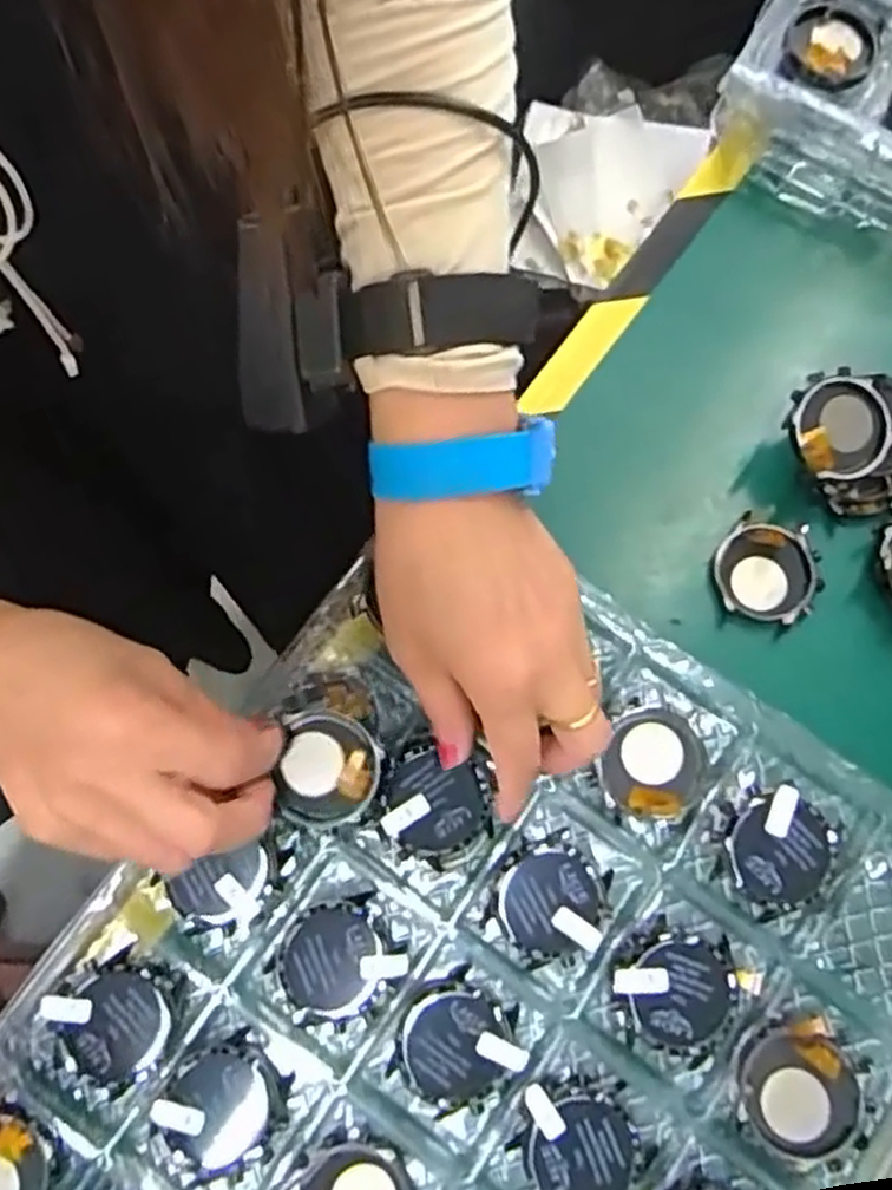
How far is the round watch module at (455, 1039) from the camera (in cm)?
35.7
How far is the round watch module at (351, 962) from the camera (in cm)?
36.5
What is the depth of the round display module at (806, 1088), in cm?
34.8
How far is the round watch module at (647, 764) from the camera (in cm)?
37.9
